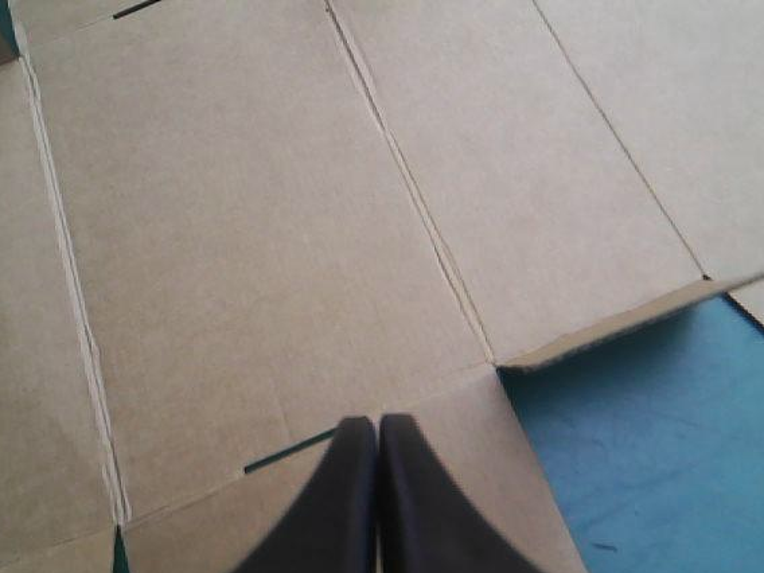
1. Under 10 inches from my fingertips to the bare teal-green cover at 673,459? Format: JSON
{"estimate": true}
